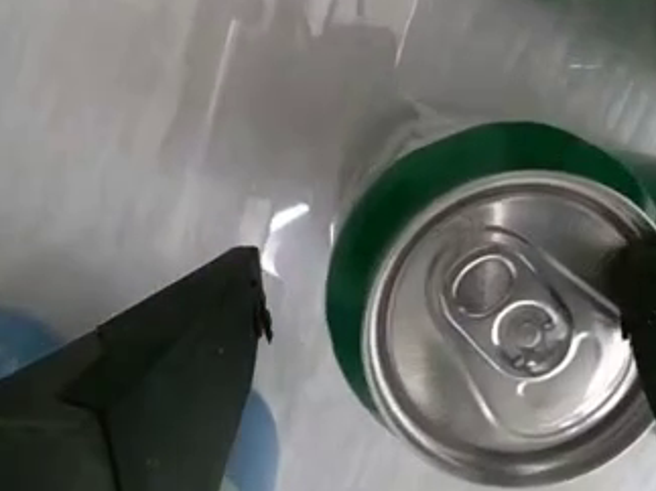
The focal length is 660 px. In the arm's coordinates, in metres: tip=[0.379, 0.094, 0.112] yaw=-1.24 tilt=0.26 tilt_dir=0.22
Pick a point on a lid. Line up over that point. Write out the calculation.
Lid: pixel (496, 349)
Going straight down, the gripper lands at: (443, 272)
Offset right in the picture ≈ 0.007 m
Offset up in the picture ≈ -0.012 m
Picture right, in the arm's axes = (cos(yaw), sin(yaw)) = (cos(-1.24), sin(-1.24)) = (0.325, -0.946)
Picture up, in the arm's axes = (-sin(yaw), cos(yaw)) = (0.946, 0.325)
Move = offset right * picture right + offset up * picture up = 0.007 * (0.325, -0.946) + (-0.012) * (0.946, 0.325) = (-0.009, -0.011) m
New position = tip + move = (0.379, 0.094) + (-0.009, -0.011) = (0.370, 0.083) m
Length of the move = sqrt((-0.009)^2 + (-0.011)^2) = 0.014 m
Lined up to begin with (within 0.02 m)? 0.014 < 0.02, so yes
